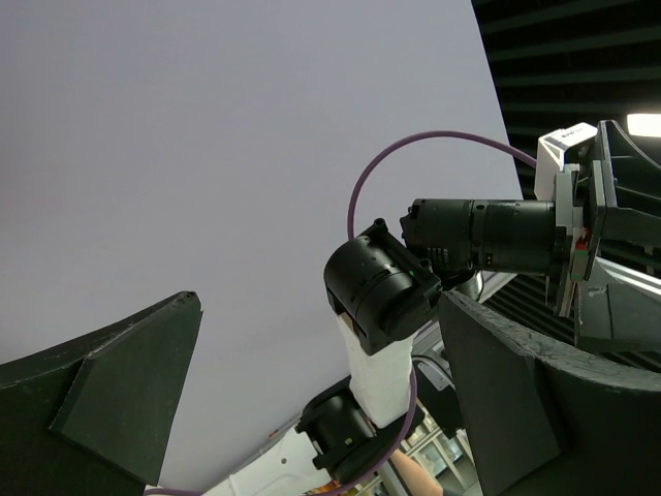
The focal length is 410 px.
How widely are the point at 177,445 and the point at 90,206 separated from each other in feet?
1.524

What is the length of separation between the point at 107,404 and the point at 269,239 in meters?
0.603

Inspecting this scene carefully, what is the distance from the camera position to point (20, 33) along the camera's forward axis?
1.563 ft

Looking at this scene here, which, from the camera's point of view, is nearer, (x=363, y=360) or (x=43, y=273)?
(x=363, y=360)

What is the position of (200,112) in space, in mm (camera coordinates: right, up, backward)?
(-192, 205, -581)

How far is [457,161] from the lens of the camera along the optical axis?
0.804m

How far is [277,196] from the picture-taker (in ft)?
2.195

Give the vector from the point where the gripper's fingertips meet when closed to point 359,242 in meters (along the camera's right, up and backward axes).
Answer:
(0.027, 0.026, -0.180)

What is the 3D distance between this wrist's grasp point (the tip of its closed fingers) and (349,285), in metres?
0.170

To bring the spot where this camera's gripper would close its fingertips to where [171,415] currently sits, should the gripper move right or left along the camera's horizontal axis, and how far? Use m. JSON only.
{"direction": "left", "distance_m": 0.044}

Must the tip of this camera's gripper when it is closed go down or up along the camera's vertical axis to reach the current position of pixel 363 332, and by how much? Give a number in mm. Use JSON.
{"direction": "down", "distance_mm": 48}

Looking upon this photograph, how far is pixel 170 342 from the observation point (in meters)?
0.124

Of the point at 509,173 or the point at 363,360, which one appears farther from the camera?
the point at 509,173

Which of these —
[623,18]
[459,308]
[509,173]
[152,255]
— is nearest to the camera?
[459,308]

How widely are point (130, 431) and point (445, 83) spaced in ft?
2.490

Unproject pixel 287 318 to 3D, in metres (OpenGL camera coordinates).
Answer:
(-0.085, -0.121, -0.754)

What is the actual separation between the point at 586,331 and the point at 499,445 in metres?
0.234

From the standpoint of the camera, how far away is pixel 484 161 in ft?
2.735

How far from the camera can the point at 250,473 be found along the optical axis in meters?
0.445

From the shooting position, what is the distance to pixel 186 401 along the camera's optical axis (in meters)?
0.724

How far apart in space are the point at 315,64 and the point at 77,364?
0.628 m

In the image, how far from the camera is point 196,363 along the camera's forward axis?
0.709m

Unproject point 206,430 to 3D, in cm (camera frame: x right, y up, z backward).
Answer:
(-24.2, -33.5, -76.2)

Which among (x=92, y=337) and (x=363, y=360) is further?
(x=363, y=360)

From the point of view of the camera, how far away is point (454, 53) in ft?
2.333

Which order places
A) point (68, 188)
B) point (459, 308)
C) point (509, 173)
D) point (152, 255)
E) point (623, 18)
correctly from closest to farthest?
point (459, 308) → point (68, 188) → point (152, 255) → point (509, 173) → point (623, 18)

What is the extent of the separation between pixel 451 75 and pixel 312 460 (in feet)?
2.166
